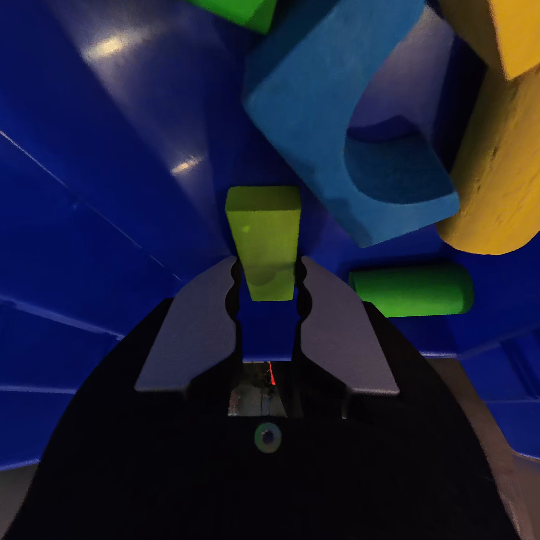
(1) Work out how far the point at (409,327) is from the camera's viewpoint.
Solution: It's 168 mm away.
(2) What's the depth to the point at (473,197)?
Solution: The depth is 71 mm.
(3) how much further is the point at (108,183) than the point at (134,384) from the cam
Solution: 37 mm farther.
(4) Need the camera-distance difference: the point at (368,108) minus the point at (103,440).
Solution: 23 mm behind.
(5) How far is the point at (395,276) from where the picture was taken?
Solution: It's roughly 139 mm from the lens.
